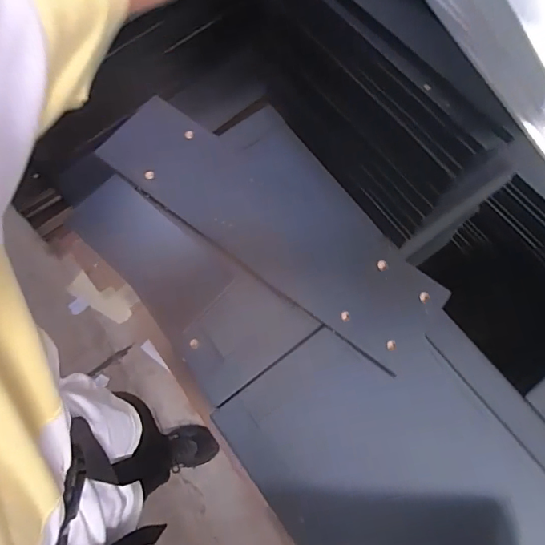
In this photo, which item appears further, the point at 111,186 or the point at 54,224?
the point at 54,224

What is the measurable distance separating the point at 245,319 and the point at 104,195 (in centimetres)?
35.6

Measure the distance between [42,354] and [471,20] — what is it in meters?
0.55

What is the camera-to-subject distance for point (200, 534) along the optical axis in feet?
4.16

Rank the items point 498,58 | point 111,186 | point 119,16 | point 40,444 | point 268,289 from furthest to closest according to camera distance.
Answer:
point 111,186
point 268,289
point 498,58
point 40,444
point 119,16

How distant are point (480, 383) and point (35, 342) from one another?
59.8cm

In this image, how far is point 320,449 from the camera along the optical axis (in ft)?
2.10

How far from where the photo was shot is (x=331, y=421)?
2.139ft

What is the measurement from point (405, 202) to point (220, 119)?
77.7cm

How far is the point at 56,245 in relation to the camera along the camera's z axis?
1.56m

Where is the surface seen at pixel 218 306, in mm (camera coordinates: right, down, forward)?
(-88, 56, 743)

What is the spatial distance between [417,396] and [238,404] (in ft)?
0.86

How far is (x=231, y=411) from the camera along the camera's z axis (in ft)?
2.22

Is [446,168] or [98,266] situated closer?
[446,168]

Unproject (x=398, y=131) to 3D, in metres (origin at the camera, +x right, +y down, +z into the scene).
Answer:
(0.174, -0.194, 0.621)

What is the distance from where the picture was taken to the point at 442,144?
543 millimetres

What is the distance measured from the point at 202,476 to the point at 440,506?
35.32 inches

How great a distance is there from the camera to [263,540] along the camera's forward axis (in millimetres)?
1225

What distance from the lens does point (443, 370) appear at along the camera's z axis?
2.217 ft

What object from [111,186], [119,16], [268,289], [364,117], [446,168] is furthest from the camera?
[111,186]

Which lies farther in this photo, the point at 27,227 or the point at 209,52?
the point at 27,227

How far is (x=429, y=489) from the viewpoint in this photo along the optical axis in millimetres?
626

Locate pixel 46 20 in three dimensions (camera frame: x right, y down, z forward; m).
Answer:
(-0.123, -0.137, 0.245)
